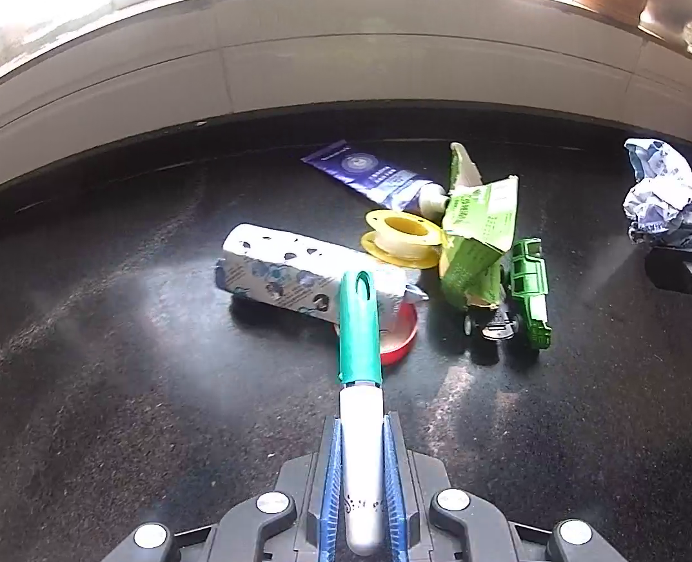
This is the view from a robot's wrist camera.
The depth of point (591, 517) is 16.7 cm.
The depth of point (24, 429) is 20.6 cm.
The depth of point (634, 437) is 19.5 cm.
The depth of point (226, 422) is 21.6 cm.
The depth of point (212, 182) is 36.2 cm.
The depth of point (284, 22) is 30.1 cm.
